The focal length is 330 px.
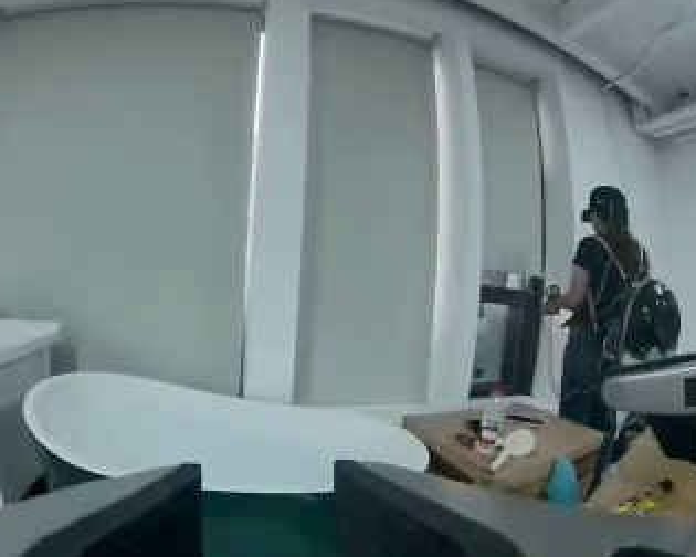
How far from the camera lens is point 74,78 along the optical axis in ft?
3.830

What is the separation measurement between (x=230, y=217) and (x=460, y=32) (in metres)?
1.733

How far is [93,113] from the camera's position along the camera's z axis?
121.2 cm

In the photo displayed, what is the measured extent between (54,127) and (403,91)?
1842 millimetres

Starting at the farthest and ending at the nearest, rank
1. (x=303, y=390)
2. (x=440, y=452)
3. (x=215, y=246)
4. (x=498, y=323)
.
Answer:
(x=498, y=323)
(x=303, y=390)
(x=215, y=246)
(x=440, y=452)

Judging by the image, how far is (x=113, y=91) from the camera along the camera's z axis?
49.06 inches

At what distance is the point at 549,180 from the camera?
2.201m

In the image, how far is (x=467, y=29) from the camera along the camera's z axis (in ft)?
5.919

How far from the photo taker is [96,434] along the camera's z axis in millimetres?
837

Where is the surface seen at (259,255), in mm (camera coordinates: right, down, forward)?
(-364, -101, 1357)

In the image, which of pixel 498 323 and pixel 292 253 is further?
pixel 498 323

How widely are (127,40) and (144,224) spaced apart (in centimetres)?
100.5

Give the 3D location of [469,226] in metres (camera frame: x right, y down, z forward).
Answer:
(0.610, -0.260, 1.688)

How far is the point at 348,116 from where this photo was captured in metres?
1.686

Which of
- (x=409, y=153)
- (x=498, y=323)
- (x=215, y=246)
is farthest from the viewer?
(x=498, y=323)

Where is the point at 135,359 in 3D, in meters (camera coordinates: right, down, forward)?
(-0.945, 0.364, 1.272)

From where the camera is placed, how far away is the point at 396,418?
1.597 m

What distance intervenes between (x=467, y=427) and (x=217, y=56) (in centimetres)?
202.5

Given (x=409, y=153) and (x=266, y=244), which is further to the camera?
(x=409, y=153)

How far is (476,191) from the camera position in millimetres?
1711

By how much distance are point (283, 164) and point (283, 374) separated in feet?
3.024

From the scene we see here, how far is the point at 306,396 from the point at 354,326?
42.8 centimetres

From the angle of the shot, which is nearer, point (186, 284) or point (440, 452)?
point (440, 452)
